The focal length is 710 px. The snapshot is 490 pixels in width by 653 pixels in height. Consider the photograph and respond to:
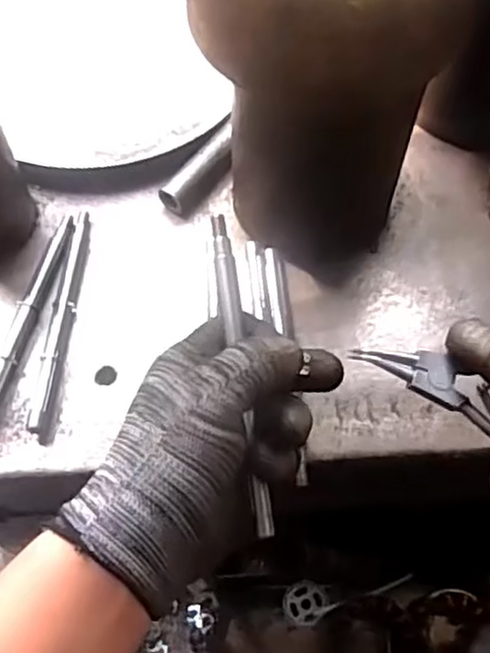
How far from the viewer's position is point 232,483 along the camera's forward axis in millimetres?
320

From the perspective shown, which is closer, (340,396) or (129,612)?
(129,612)

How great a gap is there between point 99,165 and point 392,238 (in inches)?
8.47

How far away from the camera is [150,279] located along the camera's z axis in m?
0.502

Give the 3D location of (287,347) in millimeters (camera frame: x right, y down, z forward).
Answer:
(20, 10, 333)

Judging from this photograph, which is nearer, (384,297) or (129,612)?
(129,612)

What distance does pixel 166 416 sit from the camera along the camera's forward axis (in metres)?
0.307

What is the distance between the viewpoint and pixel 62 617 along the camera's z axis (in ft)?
0.954

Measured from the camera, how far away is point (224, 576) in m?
0.781

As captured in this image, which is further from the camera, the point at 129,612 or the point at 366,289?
the point at 366,289

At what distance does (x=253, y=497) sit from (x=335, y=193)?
0.185m

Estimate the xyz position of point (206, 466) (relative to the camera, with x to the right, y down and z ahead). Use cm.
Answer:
(-1.7, 6.1, 30.1)

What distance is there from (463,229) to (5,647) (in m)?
0.393

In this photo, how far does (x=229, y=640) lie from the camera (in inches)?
30.20

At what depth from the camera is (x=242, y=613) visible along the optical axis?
0.778 m

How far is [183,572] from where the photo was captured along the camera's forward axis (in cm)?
31.1

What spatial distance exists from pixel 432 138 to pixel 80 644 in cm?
43.3

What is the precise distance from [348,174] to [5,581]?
27.9 centimetres

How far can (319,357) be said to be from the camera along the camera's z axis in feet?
1.158

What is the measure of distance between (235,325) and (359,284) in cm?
15.3

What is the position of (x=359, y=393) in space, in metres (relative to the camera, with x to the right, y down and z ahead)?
(0.073, 0.044, 0.446)
